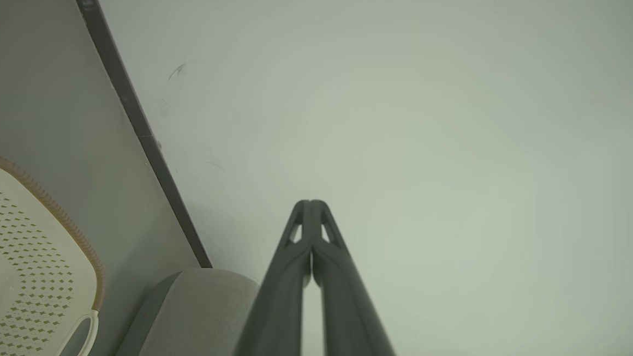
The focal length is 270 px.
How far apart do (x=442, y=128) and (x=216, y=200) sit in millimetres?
689

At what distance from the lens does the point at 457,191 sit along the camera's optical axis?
2.707 ft

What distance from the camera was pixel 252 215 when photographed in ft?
2.729

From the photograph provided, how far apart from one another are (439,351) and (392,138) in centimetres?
122.0

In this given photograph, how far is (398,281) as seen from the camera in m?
1.008

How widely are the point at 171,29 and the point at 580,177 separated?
119.3cm

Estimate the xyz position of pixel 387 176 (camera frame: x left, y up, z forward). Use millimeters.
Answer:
(-213, 2, 792)

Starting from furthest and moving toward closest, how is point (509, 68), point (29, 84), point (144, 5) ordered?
point (509, 68) > point (144, 5) > point (29, 84)

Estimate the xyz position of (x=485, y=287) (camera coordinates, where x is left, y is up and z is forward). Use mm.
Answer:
(-709, -459, 1058)

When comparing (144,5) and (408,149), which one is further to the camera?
(408,149)

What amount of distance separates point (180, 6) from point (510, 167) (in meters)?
0.977

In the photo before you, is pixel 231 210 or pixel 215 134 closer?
pixel 215 134

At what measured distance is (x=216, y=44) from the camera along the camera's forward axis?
0.604 meters

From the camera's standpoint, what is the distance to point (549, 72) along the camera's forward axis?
2.183ft

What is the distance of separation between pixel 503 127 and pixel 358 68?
45.0 cm

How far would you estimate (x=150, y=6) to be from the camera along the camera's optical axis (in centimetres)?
55.8

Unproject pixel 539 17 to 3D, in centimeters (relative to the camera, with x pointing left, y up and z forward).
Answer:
(-52.5, 37.9, 60.3)

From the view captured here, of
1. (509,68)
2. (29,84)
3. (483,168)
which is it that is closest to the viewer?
(29,84)

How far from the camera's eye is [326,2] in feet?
1.930

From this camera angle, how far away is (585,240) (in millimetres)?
883

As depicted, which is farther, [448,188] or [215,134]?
[448,188]

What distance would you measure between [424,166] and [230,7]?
642 millimetres

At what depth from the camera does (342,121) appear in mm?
712
